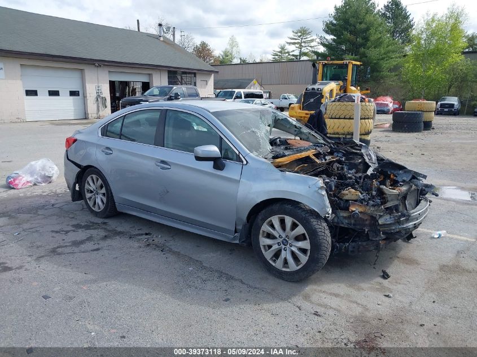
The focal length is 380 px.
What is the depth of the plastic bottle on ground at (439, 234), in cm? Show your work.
Edge pixels: (431, 236), (447, 233)
Real size ≈ 20.3 cm
Size in pixels = √((447 - 431)² + (236 - 233)²) = 16 px
Depth = focal length · real size / size in pixels = 380 · 20.3 / 16 = 482.1 cm
